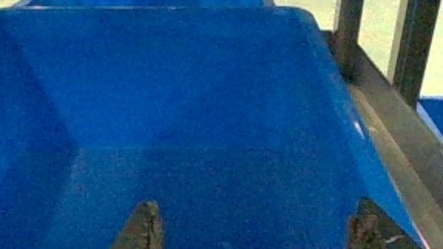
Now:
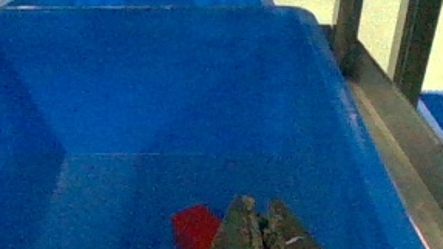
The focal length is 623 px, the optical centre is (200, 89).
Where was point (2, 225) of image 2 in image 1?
[18, 210]
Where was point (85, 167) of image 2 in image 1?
[96, 160]
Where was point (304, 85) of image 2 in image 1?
[303, 79]
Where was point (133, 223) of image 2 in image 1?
hidden
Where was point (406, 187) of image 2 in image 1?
[402, 182]
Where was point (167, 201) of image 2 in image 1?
[174, 191]
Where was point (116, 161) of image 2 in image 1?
[126, 154]
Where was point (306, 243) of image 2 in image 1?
on the gripper
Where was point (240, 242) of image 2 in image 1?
on the gripper
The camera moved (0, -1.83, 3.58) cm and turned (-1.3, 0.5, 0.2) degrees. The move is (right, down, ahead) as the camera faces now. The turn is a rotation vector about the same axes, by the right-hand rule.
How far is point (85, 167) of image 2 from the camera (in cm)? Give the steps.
Same point in image 1: (96, 160)
Lens distortion: small
Corrected for the turn = (96, 160) rotated by (1.3, -0.5, -0.2) degrees = (91, 146)
Parallax in y = 146 − 167 = -21 px
Pixels from centre = 146 − 89 = 57 px
Depth = (focal length × move down − pixels from centre × move ahead) / parallax = (623 × (-1.83) − 57 × 3.58) / (-21) = (-1140.09 − 204.06) / (-21) = -1344.15 / (-21) = 64.0 cm
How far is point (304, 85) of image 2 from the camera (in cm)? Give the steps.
Same point in image 1: (303, 79)
Lens distortion: small
Corrected for the turn = (303, 79) rotated by (1.3, -0.5, -0.2) degrees = (297, 65)
Parallax in y = 65 − 85 = -20 px
Pixels from centre = 65 − 89 = -24 px
Depth = (focal length × move down − pixels from centre × move ahead) / parallax = (623 × (-1.83) − (-24) × 3.58) / (-20) = (-1140.09 − (-85.92)) / (-20) = -1054.17 / (-20) = 52.7 cm
